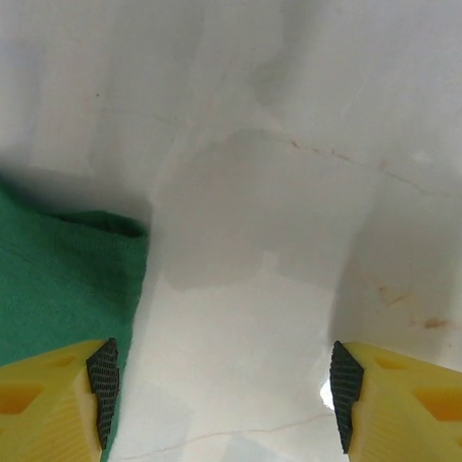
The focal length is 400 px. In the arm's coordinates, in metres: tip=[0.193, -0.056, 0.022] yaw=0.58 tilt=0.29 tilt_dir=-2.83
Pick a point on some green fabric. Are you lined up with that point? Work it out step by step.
Green fabric: at (4, 283)
Going straight down, the gripper lands at: (237, 329)
Gap right in the image ≈ -0.071 m
Gap up in the image ≈ 0.002 m
Image right, in the arm's axes = (cos(yaw), sin(yaw)) = (cos(0.58), sin(0.58)) = (0.836, 0.548)
Image up, in the arm's axes = (-sin(yaw), cos(yaw)) = (-0.548, 0.836)
Move = gap right × image right + gap up × image up = -0.071 × (0.836, 0.548) + 0.002 × (-0.548, 0.836) = (-0.060, -0.037) m
New position = tip + move = (0.193, -0.056) + (-0.060, -0.037) = (0.133, -0.093) m
Distance to move = √((-0.060)² + (-0.037)²) = 0.070 m
Lined up (within 0.02 m)? 0.070 ≥ 0.02, so no
